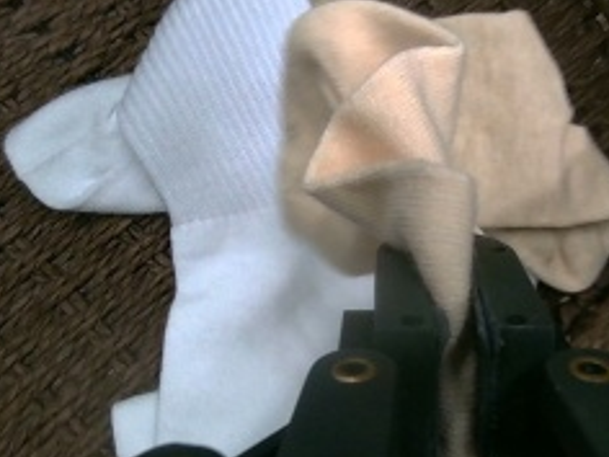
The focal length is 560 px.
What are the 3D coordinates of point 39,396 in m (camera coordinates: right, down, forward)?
(-0.080, 0.051, 0.183)

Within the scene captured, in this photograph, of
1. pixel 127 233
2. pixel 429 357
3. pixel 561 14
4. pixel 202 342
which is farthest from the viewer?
pixel 561 14

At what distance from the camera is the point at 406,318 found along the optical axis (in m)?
0.080

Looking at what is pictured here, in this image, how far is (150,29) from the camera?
21.0 centimetres

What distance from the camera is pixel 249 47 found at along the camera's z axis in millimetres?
177

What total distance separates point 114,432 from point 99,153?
8.5 centimetres

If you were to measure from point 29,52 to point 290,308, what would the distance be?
0.121 m

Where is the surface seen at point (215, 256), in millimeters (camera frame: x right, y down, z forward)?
(-28, 9, 186)

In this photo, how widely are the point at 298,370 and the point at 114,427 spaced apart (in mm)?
56

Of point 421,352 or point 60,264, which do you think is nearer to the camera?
point 421,352

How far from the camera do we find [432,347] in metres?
0.077

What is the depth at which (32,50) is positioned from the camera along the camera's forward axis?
0.662ft

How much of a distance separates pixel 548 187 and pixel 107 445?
0.172m

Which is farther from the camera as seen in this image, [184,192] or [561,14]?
[561,14]

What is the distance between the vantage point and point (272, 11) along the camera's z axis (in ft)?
0.581

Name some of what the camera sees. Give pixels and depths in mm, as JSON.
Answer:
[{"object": "white ribbed sock", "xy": [215, 101], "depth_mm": 178}, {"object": "beige soft fabric sock", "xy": [486, 130], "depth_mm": 204}]

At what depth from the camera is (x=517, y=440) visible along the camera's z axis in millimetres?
76

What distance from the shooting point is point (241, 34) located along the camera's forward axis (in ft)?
0.579
